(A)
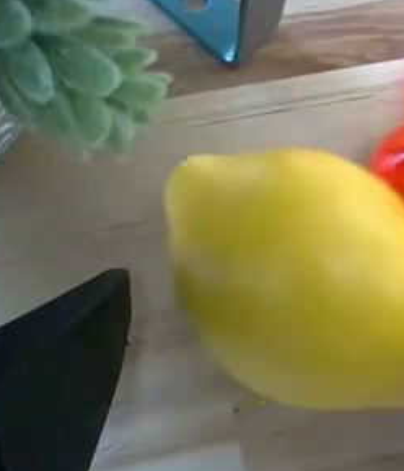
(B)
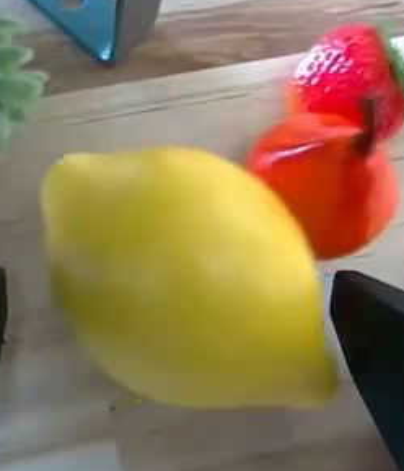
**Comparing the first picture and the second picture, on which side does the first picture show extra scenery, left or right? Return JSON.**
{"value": "left"}

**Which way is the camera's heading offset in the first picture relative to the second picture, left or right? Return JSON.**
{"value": "left"}

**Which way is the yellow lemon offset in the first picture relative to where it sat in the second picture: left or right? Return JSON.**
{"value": "right"}

